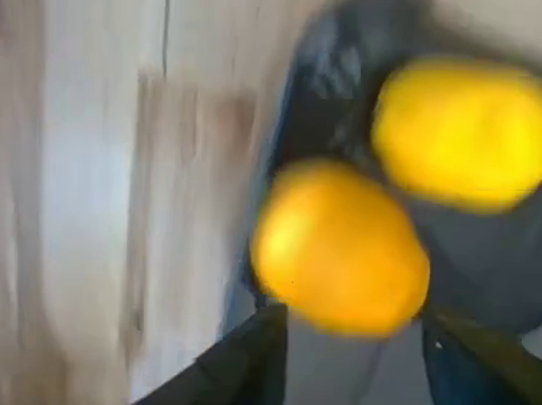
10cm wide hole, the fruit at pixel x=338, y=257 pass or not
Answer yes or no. Yes.
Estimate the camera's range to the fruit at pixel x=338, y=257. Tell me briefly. About 15.3cm.
